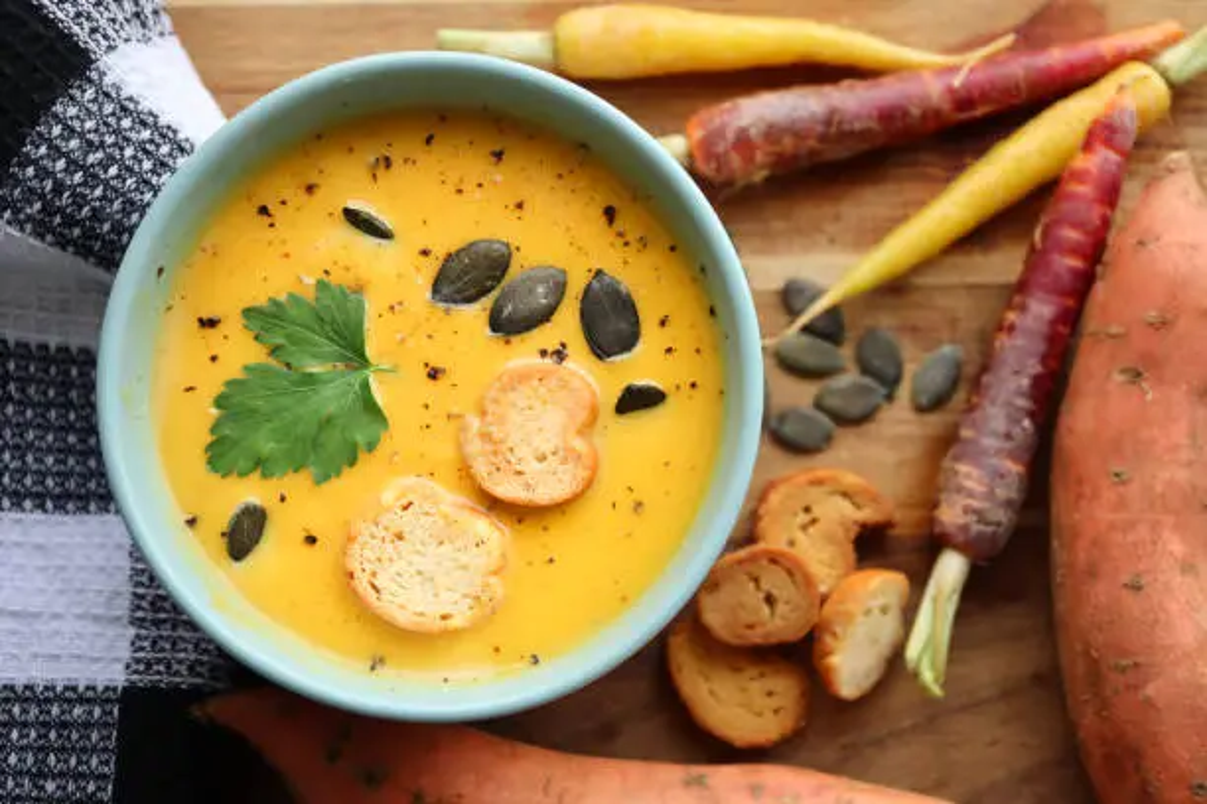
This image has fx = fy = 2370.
would the round bread slice @ (428, 558) be more than 1cm across
True or false? True
Jaw opening for the teal ceramic bowl @ (180, 237) in centimetres? 11.8cm or so.
Jaw opening for the bowl rim @ (269, 655) in centimetres? Around 11.7cm across.
Planning a pinch grasp: is the scattered seed on table @ (851, 399) narrower than the 2.1cm finger gap? True or false? True
How far off is the round bread slice @ (428, 558) from whoever took this picture in centimetres? About 42.0cm.
